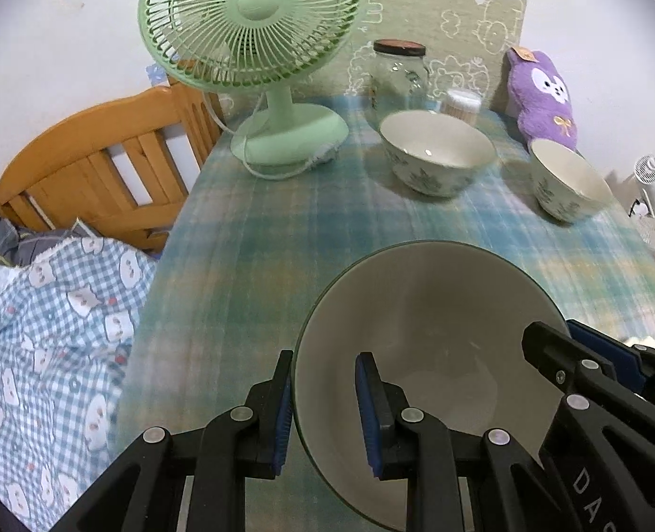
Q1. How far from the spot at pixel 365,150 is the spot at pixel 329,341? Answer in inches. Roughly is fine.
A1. That's roughly 12in.

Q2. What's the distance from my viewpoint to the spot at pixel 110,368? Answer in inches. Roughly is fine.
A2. Close to 14in.

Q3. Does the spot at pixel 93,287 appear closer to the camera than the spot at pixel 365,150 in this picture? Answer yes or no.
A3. no

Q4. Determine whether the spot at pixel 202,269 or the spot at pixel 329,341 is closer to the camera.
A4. The spot at pixel 329,341 sits closer.

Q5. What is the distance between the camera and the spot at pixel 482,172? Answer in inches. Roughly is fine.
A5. I'd say 9in.

